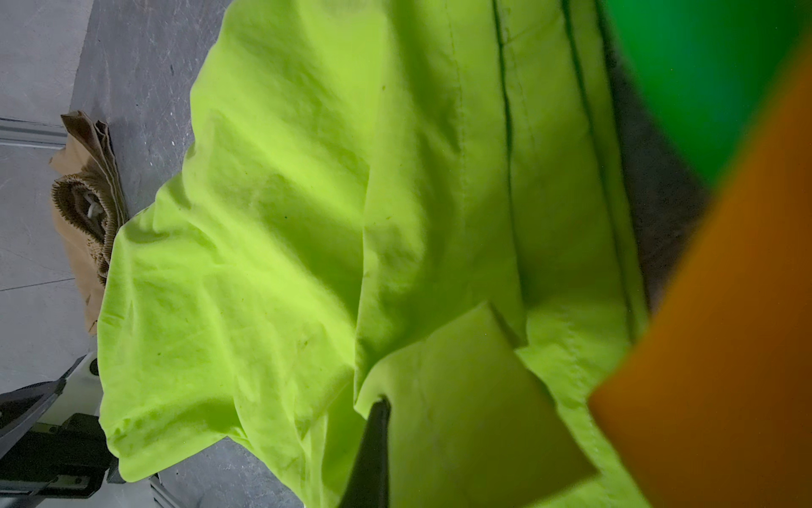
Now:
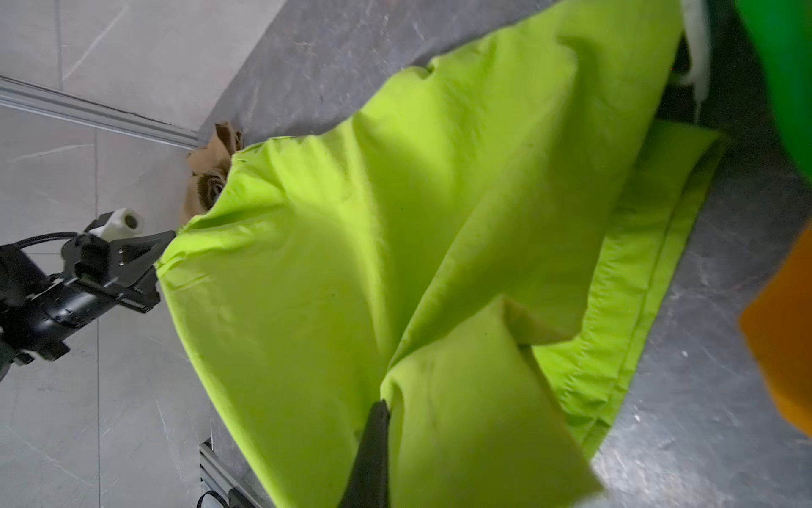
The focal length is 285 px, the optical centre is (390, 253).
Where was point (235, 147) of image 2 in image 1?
[99, 146]
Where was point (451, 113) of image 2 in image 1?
[287, 71]
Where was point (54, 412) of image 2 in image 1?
out of view
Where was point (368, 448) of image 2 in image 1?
on the gripper
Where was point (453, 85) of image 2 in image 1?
[283, 31]
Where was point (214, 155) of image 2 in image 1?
[77, 154]
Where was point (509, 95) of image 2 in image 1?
[351, 36]
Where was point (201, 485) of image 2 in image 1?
out of view
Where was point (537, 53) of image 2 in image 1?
out of view
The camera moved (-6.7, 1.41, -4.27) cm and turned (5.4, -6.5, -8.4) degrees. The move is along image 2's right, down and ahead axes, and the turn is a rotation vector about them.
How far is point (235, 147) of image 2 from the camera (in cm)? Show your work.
Same point in image 1: (99, 146)
Lens distortion: small
With the camera's turn undone = (99, 146) rotated by (-5.4, 6.5, 8.4) degrees = (180, 151)
Parallax in x = 180 − 235 = -55 px
Pixels from centre = 180 − 390 = -210 px
Depth = (focal length × move right − pixels from centre × move ahead) ÷ parallax = (285 × (-6.7) − (-210) × (-4.27)) ÷ (-55) = (-1909.5 − 896.7) ÷ (-55) = -2806.2 ÷ (-55) = 51.0 cm
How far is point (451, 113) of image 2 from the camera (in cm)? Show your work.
Same point in image 1: (287, 71)
Lens distortion: small, but non-square pixels can throw off triangulation
Estimated depth ≈ 20.4 cm
